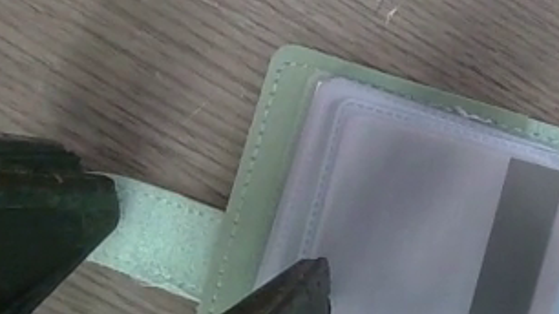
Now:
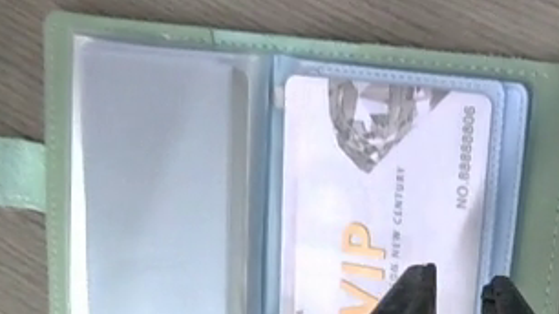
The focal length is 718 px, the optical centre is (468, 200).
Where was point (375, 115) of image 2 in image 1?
moved
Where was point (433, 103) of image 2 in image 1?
moved
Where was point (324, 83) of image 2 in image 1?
moved
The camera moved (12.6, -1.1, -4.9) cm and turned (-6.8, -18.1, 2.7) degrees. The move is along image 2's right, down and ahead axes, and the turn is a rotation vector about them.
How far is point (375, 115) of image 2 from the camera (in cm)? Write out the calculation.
Match in image 1: it moved, so can't triangulate
Depth by eye ~ 17.8 cm
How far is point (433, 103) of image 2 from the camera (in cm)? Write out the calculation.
Match in image 1: it moved, so can't triangulate
Depth by eye ~ 17.4 cm
